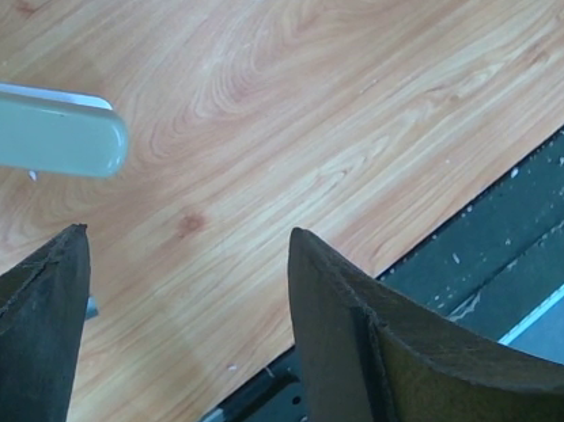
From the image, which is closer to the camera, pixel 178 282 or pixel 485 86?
pixel 178 282

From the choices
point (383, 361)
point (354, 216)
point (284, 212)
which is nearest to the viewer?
point (383, 361)

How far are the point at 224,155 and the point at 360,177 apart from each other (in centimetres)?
9.3

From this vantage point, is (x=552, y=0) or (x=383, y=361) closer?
(x=383, y=361)

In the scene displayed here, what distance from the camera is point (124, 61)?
27.8 cm

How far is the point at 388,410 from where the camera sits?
8.1 centimetres

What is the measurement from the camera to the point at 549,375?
7.1 centimetres

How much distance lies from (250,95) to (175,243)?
0.300 ft

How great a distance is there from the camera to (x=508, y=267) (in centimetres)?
45.4

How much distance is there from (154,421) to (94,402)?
4.2cm

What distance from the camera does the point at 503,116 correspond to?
0.410 metres

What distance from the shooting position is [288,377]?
0.392 metres

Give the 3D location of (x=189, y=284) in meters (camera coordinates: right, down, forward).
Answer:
(-0.054, 0.042, 0.338)

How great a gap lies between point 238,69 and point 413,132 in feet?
0.420

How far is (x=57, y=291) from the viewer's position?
105 millimetres

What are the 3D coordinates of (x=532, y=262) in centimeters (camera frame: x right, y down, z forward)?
(18.0, 3.7, 46.4)

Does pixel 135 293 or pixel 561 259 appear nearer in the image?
pixel 135 293

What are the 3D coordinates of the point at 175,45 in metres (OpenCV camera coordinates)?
(-0.054, -0.084, 0.288)

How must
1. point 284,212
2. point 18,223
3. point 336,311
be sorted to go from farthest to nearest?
1. point 284,212
2. point 18,223
3. point 336,311

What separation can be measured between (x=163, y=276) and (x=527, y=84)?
27.2cm

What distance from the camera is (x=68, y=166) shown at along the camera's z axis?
22.9cm

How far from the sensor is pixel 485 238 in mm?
438

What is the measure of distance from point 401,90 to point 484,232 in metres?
0.132
